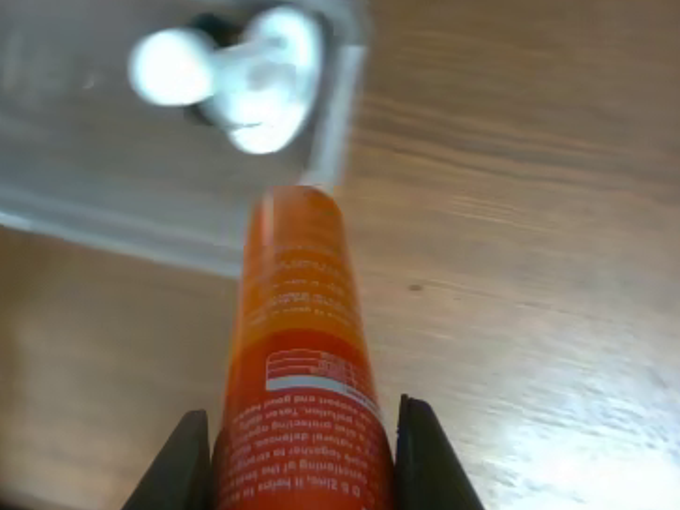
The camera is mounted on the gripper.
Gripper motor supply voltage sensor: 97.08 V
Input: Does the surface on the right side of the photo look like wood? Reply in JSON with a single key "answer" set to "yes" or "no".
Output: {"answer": "yes"}
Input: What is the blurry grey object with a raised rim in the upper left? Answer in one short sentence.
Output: It looks like a grey tray or shallow bin with some white items in it.
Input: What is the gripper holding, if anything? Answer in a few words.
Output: An orange and red tube
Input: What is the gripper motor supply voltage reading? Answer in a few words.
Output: 97.08 V
Input: Work out which of the spot at pixel (x=188, y=242) and the orange tube near (x=298, y=336) is closer to the camera.
Output: the orange tube near (x=298, y=336)
